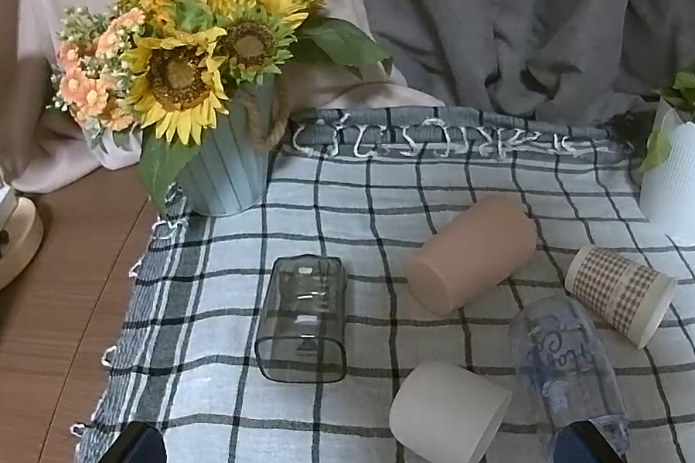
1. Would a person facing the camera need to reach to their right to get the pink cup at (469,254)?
No.
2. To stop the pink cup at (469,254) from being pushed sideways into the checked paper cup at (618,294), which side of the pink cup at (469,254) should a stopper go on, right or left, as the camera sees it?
Right.
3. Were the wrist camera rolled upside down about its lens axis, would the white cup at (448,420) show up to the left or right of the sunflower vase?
Left.
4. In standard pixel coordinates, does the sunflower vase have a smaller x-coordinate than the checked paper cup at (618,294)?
Yes.
